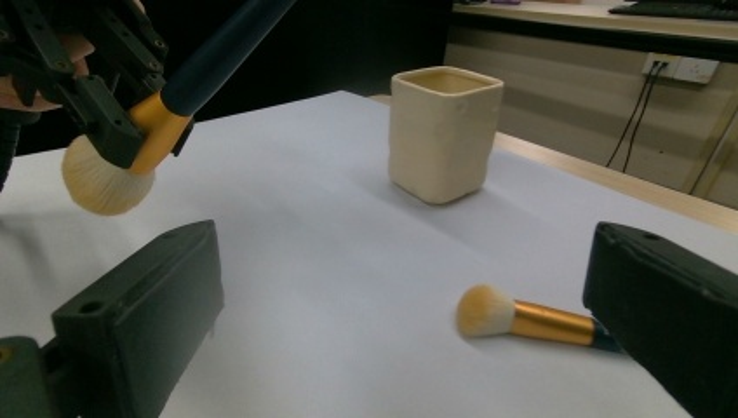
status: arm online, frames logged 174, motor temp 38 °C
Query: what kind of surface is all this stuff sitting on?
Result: a table with a white covering
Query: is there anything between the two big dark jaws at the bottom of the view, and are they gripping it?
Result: not gripping anything, they're wide open
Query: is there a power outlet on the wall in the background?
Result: yes, at the upper right
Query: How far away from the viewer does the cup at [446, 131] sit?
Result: about 32 centimeters
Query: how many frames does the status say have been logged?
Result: the status says 174 frames have been logged.
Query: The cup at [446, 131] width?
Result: about 9 centimeters
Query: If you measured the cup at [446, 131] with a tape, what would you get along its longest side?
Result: about 14 centimeters
